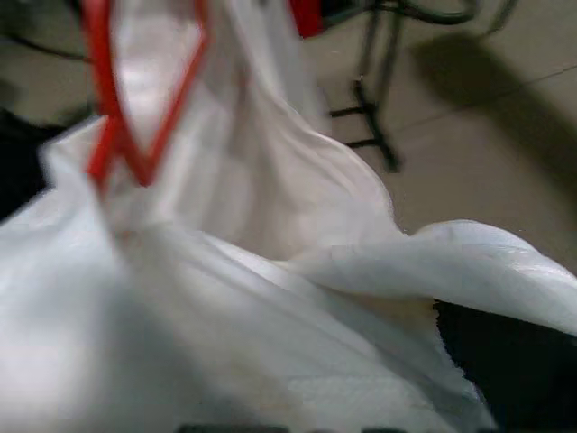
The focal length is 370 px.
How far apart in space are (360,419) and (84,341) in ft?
0.182

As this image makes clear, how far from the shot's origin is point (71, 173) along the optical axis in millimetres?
78

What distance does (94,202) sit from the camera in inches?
2.92

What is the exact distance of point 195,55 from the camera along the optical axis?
0.132 metres

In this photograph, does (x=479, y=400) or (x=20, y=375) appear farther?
(x=479, y=400)

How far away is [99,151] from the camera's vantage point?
7.9 centimetres

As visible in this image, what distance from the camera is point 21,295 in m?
0.066

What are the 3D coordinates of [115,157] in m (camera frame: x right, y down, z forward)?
(-0.041, -0.013, 0.086)

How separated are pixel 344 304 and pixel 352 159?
0.068 meters

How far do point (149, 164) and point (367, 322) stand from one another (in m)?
0.073

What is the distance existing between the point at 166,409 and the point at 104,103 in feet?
0.211

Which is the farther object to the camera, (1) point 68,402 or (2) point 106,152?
(2) point 106,152

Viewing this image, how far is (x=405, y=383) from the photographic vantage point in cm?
7.8

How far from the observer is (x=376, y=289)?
0.083 m

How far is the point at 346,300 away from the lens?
0.087 metres

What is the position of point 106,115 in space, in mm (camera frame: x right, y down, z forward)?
(-41, -22, 82)

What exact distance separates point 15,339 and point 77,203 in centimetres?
2.7

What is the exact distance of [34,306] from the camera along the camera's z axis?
0.212 feet

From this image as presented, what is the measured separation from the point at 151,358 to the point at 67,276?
0.022 m

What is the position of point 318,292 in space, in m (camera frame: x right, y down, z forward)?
(0.007, 0.020, 0.087)
